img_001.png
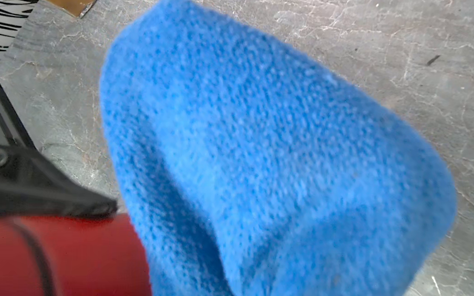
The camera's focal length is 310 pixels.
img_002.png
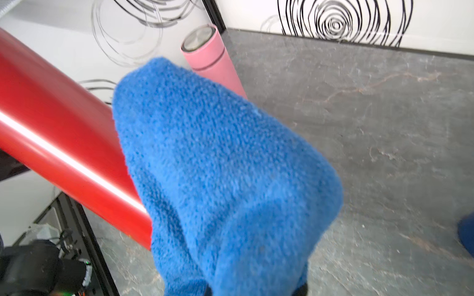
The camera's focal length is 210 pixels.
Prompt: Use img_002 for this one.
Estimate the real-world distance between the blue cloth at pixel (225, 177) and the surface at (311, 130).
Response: About 39.7 centimeters.

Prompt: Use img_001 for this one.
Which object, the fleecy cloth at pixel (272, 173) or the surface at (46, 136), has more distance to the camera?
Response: The surface at (46, 136).

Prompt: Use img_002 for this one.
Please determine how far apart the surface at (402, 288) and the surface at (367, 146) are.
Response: About 19.9 centimeters.

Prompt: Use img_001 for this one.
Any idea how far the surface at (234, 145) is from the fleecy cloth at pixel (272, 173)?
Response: About 1.0 centimeters.

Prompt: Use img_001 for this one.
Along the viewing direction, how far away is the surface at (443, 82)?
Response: About 21.2 centimeters.

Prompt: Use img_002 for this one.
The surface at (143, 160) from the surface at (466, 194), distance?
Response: About 40.9 centimeters.

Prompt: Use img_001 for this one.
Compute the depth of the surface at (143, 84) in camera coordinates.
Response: About 7.3 centimeters.

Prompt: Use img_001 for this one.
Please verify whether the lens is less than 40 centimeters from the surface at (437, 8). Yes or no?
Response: Yes.

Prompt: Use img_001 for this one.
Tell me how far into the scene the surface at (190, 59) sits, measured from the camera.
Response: About 6.6 centimeters.

